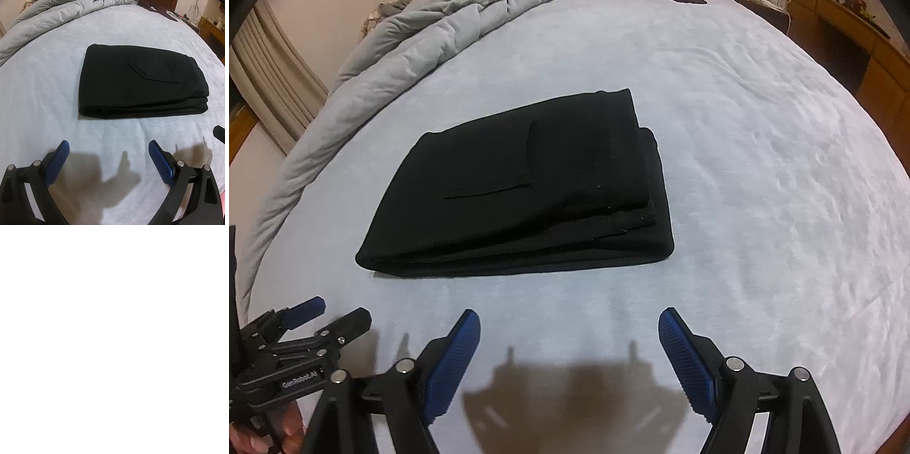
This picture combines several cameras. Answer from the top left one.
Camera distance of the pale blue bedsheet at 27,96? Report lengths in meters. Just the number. 0.210
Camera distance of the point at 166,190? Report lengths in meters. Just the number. 0.148
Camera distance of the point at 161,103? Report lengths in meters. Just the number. 0.182
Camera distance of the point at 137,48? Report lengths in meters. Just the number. 0.245
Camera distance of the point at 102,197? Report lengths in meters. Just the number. 0.142
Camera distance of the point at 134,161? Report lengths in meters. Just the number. 0.174
